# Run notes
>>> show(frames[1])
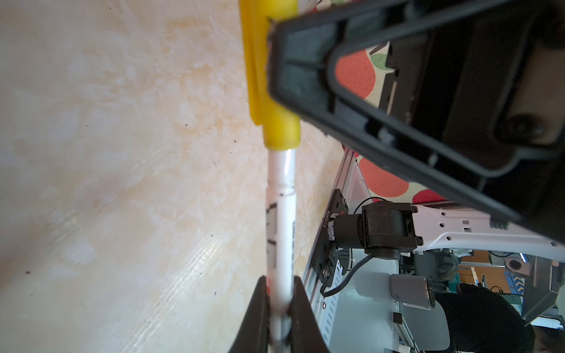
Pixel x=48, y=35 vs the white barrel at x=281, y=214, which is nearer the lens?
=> The white barrel at x=281, y=214
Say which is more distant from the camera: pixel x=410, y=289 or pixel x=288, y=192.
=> Pixel x=410, y=289
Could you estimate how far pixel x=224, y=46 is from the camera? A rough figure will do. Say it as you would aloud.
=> Twenty-eight centimetres
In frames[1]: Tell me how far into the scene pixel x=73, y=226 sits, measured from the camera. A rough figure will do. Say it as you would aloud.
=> Fourteen centimetres
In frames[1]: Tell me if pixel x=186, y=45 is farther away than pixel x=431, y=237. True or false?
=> False
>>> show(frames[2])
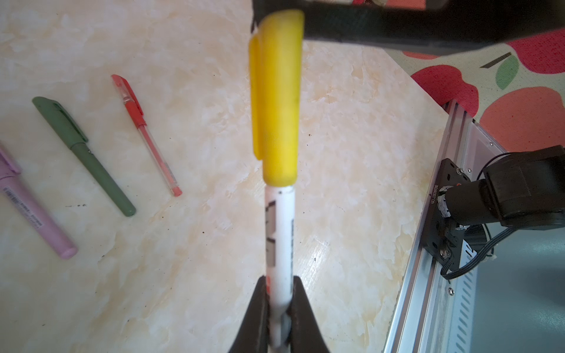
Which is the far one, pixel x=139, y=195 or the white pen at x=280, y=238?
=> Pixel x=139, y=195
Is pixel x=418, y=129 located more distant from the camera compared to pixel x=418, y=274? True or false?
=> True
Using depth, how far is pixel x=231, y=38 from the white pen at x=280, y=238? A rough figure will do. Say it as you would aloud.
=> Thirty-four centimetres
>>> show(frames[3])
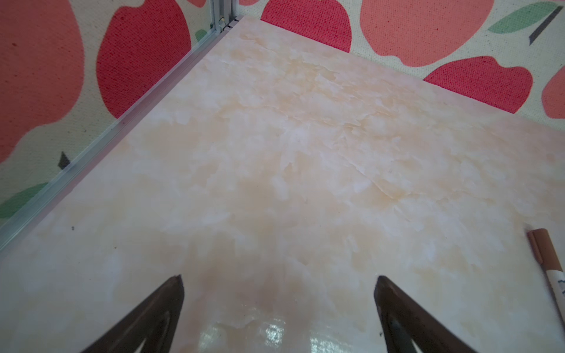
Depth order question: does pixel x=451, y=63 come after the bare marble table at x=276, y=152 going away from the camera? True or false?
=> True
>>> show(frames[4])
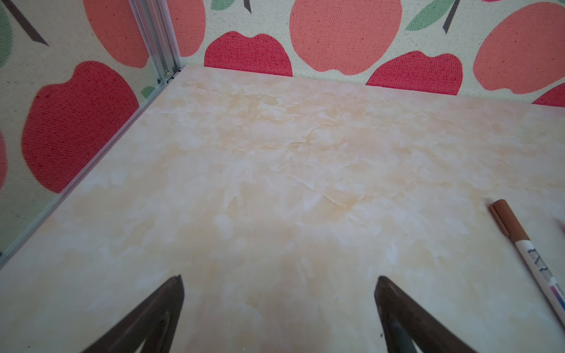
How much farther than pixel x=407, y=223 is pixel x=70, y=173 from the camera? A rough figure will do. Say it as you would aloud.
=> Six centimetres
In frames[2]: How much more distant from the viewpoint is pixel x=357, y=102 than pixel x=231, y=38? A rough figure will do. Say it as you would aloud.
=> Six centimetres
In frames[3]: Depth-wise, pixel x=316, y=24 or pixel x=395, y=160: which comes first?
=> Pixel x=395, y=160
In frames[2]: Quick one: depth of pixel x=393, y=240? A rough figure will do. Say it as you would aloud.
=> Thirty centimetres
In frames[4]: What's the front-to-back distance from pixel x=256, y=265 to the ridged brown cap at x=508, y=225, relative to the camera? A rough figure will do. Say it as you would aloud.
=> Three centimetres
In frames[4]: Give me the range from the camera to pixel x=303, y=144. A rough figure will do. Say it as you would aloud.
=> Twenty-six centimetres
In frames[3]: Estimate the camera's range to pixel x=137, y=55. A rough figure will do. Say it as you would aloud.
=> Twenty-five centimetres
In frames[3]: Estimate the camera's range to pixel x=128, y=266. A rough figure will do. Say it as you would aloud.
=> Fourteen centimetres
